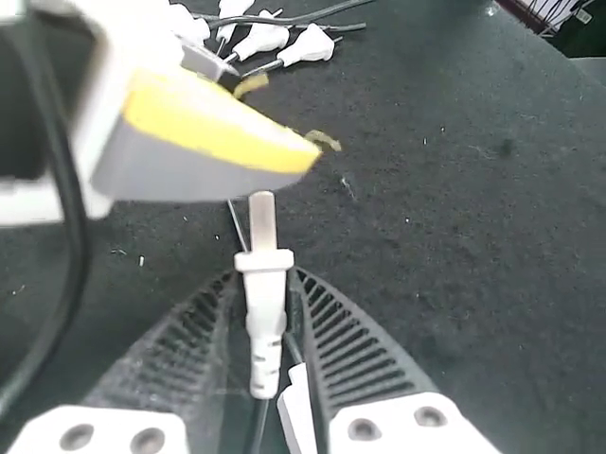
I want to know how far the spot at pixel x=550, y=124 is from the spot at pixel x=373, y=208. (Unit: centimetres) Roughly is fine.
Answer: 18
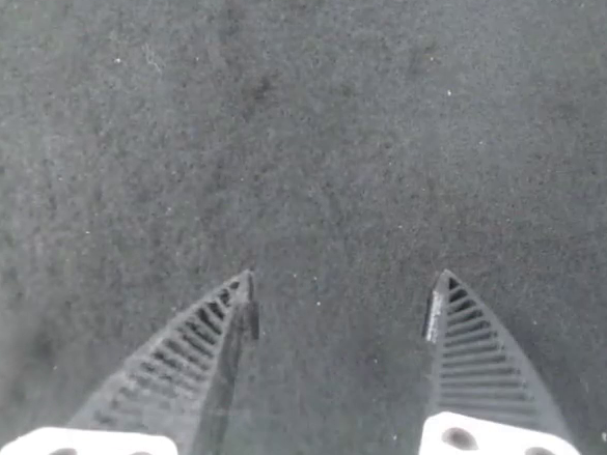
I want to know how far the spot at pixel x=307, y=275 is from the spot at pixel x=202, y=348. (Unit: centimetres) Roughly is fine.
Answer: 6
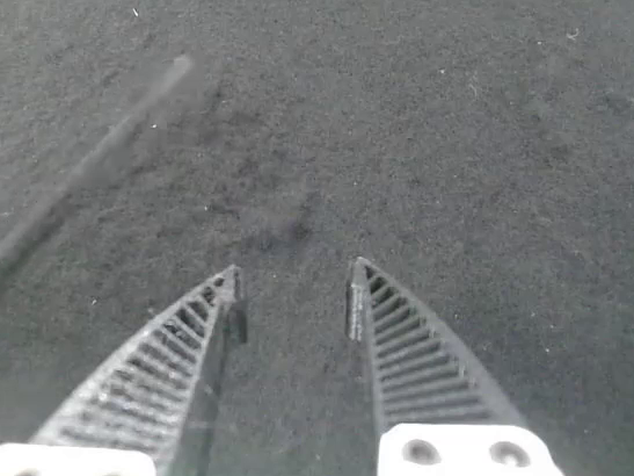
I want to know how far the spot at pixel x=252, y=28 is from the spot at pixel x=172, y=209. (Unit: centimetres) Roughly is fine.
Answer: 10
